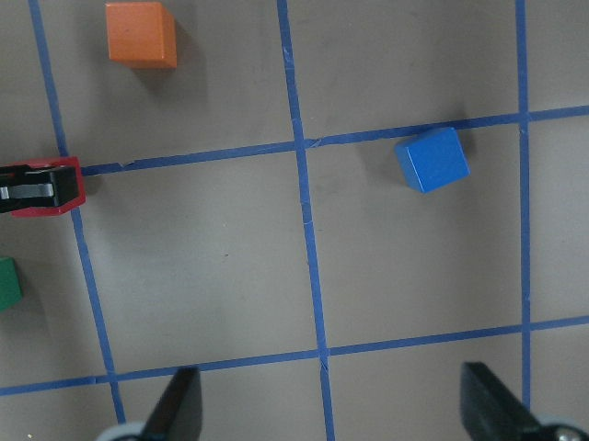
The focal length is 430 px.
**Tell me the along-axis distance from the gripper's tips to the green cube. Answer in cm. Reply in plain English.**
28.8 centimetres along the approach axis.

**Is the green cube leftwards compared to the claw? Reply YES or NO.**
YES

